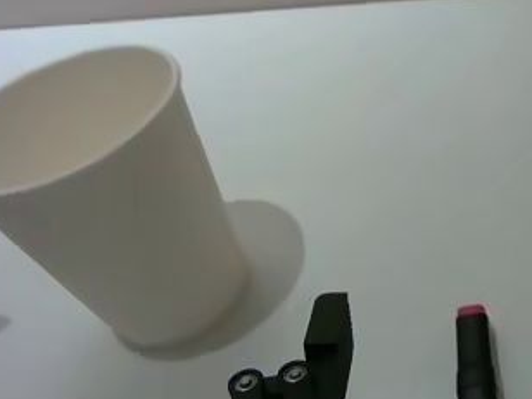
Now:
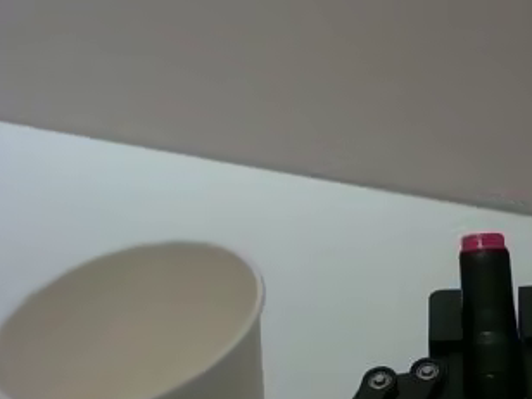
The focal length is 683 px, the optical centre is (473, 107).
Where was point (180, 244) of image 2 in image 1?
[96, 54]
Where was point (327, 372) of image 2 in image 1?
[278, 162]
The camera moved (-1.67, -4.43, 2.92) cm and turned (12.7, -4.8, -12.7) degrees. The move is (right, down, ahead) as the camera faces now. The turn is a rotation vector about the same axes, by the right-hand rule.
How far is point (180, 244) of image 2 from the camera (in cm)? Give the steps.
Match in image 1: (96, 54)
Lens distortion: small
Without the rotation = (96, 54) rotated by (-12.7, 4.8, 12.7) degrees = (172, 132)
Parallax in y = 132 - 244 = -112 px
Pixels from centre = 132 - 107 = 25 px
Depth = (focal length × move down - pixels from centre × move ahead) / parallax = (683 × (-4.43) - 25 × 2.92) / (-112) = (-3025.69 - 73) / (-112) = -3098.69 / (-112) = 27.7 cm
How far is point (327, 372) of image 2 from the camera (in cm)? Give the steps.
Match in image 1: (278, 162)
Lens distortion: small
Without the rotation = (278, 162) rotated by (-12.7, 4.8, 12.7) degrees = (308, 276)
Parallax in y = 276 - 372 = -96 px
Pixels from centre = 276 - 107 = 169 px
Depth = (focal length × move down - pixels from centre × move ahead) / parallax = (683 × (-4.43) - 169 × 2.92) / (-96) = (-3025.69 - 493.48) / (-96) = -3519.17 / (-96) = 36.7 cm
